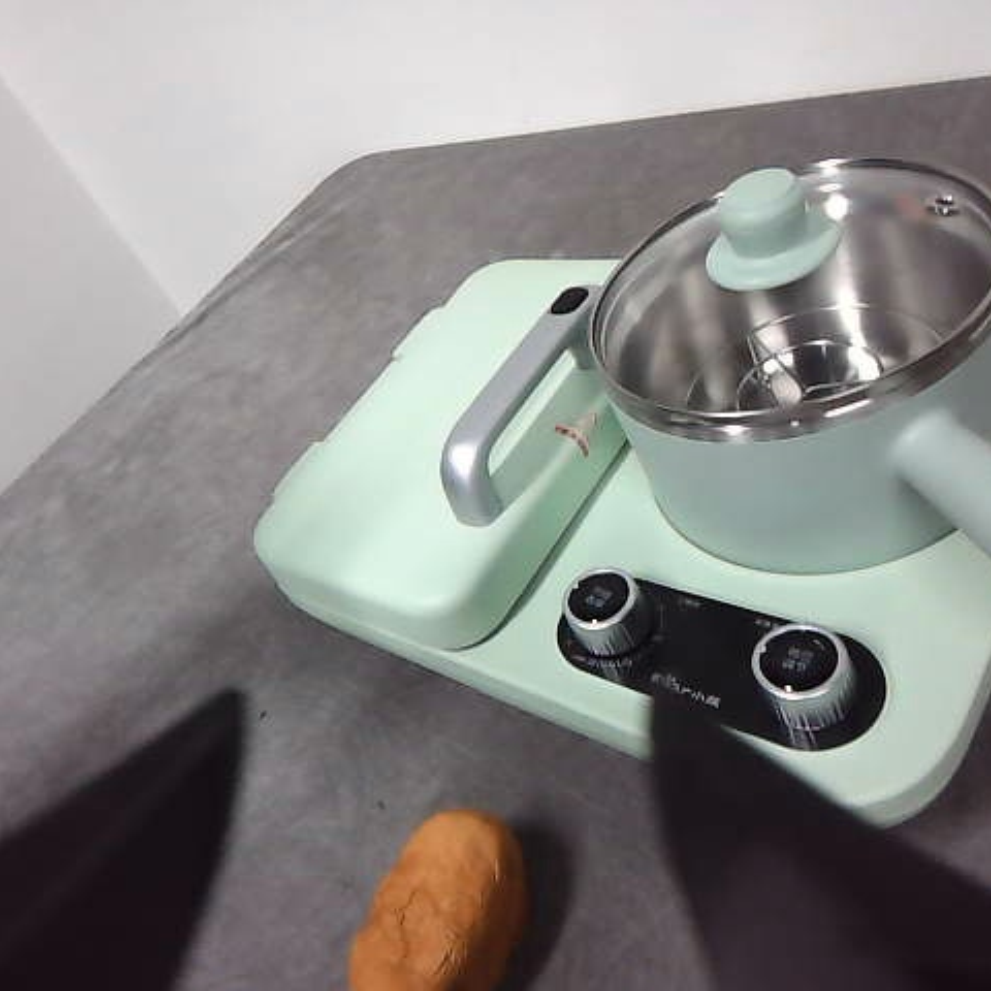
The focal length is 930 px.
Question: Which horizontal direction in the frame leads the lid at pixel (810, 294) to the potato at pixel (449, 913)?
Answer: left

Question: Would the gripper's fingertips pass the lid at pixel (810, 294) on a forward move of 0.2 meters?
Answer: no

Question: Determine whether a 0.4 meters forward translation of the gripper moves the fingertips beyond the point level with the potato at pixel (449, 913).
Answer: yes

